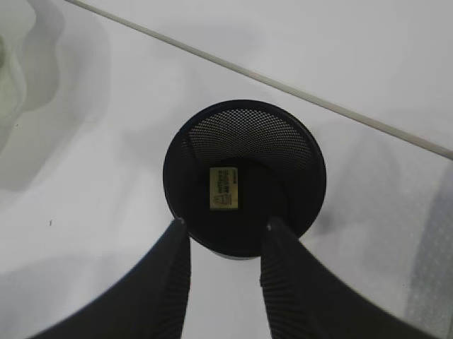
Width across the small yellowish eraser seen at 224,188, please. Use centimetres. around 2.1cm
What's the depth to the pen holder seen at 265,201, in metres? around 0.269m
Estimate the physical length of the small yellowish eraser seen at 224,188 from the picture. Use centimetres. around 3.3cm
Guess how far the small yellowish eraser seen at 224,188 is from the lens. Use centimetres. around 26.3cm
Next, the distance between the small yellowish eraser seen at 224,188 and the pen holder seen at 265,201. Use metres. around 0.034m
